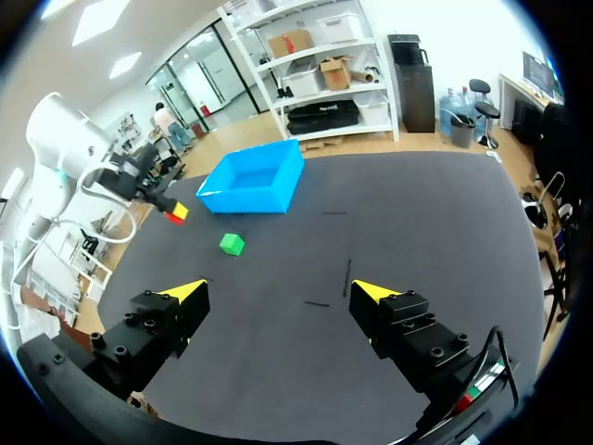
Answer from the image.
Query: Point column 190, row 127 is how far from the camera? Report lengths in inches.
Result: 150.6
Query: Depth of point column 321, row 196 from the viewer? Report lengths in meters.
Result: 0.386
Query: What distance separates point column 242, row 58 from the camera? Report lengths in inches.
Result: 105.0
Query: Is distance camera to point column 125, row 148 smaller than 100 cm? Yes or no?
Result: No.
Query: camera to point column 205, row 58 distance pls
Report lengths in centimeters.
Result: 271.1
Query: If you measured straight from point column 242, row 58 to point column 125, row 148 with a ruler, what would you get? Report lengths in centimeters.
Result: 330.5
